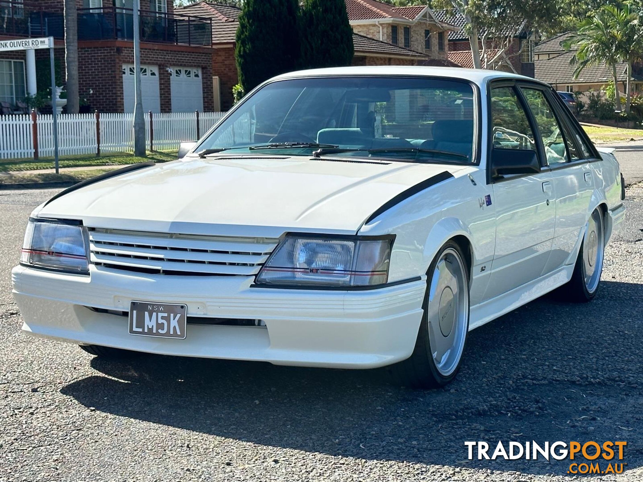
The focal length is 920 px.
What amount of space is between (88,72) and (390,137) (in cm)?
3086

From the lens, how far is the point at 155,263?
13.3 feet

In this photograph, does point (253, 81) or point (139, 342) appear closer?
point (139, 342)

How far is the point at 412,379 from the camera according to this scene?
14.3 ft

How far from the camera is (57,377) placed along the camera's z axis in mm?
4703

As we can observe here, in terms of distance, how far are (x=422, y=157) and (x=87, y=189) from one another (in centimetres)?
178

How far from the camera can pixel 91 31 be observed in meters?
33.8

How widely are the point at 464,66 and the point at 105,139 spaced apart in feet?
159

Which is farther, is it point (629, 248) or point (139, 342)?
point (629, 248)

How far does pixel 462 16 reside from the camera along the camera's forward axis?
53094 mm

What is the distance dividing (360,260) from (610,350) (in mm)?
2160

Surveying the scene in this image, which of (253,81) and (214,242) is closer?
(214,242)

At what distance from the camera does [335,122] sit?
5375mm

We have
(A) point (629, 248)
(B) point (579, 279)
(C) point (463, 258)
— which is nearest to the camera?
(C) point (463, 258)

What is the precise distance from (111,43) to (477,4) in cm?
2055

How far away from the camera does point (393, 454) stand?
144 inches

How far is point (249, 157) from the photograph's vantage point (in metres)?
5.25

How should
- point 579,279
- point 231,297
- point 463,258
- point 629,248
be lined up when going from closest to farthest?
1. point 231,297
2. point 463,258
3. point 579,279
4. point 629,248

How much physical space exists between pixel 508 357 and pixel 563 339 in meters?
0.63

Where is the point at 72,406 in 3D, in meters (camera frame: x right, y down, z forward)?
(-1.14, 0.76, 4.24)

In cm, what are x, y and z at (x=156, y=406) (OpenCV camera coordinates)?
(-75, 75, 420)

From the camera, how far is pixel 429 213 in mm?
4262

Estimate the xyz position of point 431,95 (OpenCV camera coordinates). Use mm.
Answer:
(633, -842, 5328)
